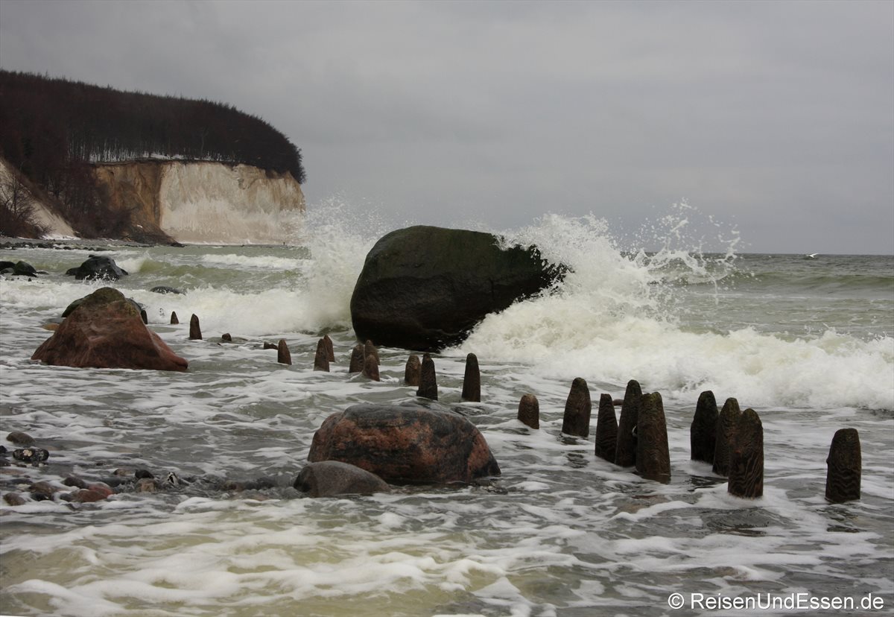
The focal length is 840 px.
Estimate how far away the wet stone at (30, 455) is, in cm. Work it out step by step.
Opposite edges: (12, 452), (48, 458)
Real size ≈ 23.2 cm
Apparent size = sqrt((48 - 12)^2 + (458 - 452)^2) = 36 px
Depth = focal length * real size / apparent size = 840 * 23.2 / 36 = 541.3 cm
